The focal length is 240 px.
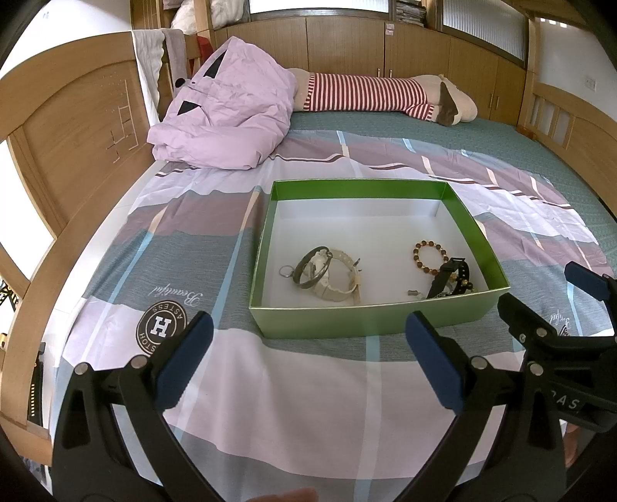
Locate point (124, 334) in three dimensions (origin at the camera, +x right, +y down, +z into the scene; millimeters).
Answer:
(-252, 122, 236)

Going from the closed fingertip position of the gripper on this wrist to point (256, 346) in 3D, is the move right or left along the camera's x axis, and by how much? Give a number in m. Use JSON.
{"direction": "left", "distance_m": 0.053}

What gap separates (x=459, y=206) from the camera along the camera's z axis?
29.3cm

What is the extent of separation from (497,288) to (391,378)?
15.8 cm

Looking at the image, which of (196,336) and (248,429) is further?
(248,429)

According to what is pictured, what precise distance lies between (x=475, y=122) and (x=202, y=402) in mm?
1451

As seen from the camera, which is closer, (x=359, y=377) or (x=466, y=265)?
(x=359, y=377)

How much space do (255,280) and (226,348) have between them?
8.4cm

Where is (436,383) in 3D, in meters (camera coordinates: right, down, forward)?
(0.049, 0.053, 0.070)

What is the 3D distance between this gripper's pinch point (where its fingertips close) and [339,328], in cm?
10.6

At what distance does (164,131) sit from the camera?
16.68 inches

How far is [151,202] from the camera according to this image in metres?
0.456

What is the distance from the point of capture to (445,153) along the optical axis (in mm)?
518

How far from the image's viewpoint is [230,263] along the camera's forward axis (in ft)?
1.050

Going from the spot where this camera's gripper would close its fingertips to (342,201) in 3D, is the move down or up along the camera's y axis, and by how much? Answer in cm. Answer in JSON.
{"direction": "up", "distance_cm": 10.1}

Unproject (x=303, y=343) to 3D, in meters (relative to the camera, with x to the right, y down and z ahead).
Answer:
(-0.005, 0.105, 0.240)

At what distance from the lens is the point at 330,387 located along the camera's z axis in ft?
0.672

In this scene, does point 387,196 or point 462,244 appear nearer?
point 462,244

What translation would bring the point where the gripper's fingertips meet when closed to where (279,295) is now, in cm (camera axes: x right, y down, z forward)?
(-3.5, 2.6, 15.3)

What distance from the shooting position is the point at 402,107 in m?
0.819

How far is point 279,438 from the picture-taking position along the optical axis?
0.549ft

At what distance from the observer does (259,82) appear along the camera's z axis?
57.8cm

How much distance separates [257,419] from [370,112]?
1022 mm

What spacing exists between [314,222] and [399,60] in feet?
3.641

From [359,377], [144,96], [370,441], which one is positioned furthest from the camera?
[144,96]

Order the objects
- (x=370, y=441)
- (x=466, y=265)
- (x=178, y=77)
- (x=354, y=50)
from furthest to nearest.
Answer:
(x=354, y=50) → (x=178, y=77) → (x=466, y=265) → (x=370, y=441)

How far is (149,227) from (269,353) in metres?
0.319
